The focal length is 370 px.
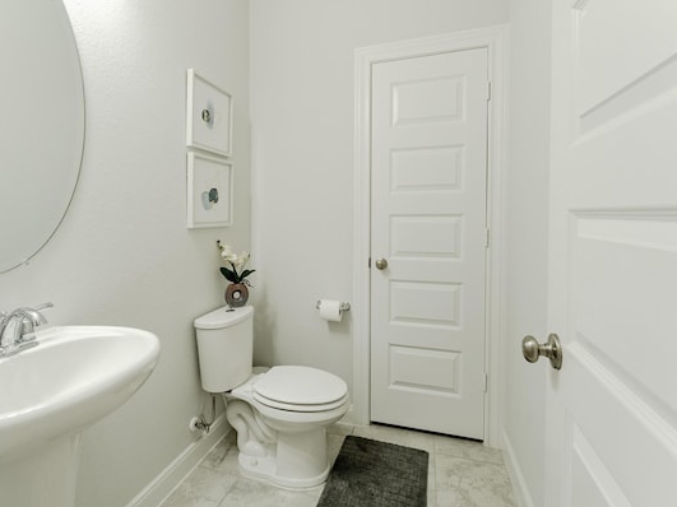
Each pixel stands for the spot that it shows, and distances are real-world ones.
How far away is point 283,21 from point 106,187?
1.53 meters

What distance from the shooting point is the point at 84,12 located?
114 cm

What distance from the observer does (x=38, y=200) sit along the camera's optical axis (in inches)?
40.9

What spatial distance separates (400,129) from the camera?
1995 millimetres

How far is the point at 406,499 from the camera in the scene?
62.5 inches

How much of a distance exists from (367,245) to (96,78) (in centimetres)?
141

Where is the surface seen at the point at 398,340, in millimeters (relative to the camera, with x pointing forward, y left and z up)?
(2077, -327, -483)

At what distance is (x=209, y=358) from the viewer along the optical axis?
5.52ft

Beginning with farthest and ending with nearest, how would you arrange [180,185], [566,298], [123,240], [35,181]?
[180,185], [123,240], [35,181], [566,298]

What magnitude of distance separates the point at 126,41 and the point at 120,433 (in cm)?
143

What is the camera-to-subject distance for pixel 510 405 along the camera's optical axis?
1.84m

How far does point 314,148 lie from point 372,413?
1.55 metres

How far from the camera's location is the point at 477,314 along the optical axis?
77.1 inches

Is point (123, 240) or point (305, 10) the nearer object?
point (123, 240)

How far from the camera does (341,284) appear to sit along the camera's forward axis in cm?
213

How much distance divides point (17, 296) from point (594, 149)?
1.37 m

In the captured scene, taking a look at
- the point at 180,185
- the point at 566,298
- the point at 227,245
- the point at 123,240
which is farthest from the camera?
the point at 227,245

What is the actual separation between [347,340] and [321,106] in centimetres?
135

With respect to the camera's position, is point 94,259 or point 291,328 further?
point 291,328

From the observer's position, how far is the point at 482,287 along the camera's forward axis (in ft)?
6.38

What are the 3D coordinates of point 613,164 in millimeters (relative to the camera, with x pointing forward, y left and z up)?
(531, -379, 123)

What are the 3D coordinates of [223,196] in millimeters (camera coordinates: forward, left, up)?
(1909, 606, 299)

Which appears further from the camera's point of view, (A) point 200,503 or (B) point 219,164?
(B) point 219,164
